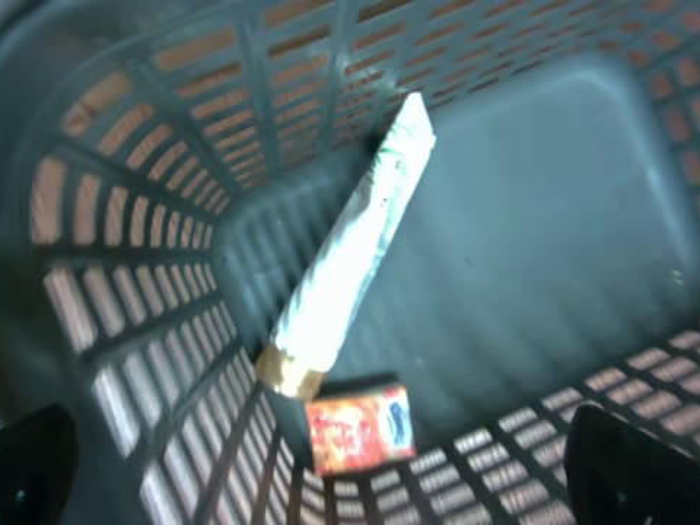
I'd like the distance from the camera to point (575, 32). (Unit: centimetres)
32.1 centimetres.
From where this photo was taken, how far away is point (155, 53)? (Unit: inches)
5.6 inches.
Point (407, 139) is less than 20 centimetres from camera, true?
Nope.
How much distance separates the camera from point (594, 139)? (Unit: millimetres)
387 millimetres.
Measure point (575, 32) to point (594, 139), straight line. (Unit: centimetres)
9.6 centimetres.
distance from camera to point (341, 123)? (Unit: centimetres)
28.8 centimetres.
